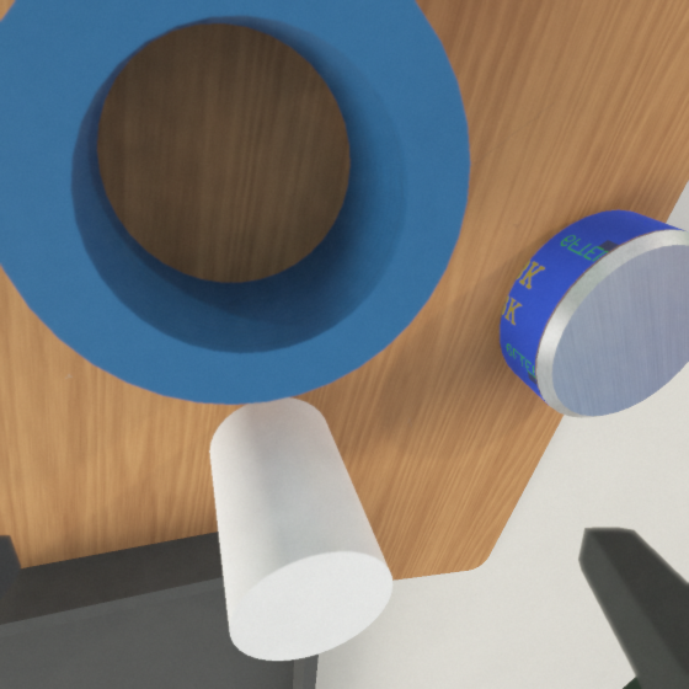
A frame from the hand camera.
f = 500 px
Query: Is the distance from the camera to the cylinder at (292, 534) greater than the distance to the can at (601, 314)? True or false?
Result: false
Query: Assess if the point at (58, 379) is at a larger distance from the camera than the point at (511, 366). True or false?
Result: false
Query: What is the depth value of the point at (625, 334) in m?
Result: 0.194
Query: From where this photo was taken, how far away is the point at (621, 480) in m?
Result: 0.320
